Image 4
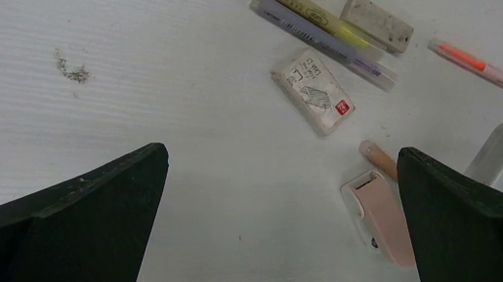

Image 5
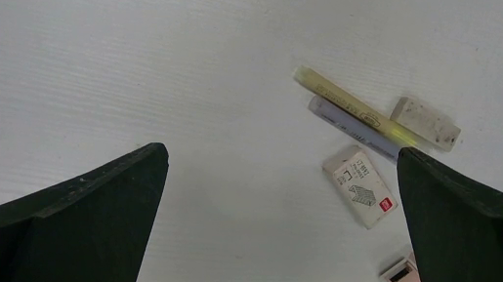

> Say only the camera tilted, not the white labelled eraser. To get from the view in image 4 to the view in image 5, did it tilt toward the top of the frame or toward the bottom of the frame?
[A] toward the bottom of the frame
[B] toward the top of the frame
[B]
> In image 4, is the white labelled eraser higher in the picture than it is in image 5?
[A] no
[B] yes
[B]
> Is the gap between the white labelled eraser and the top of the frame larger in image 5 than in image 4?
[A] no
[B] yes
[B]
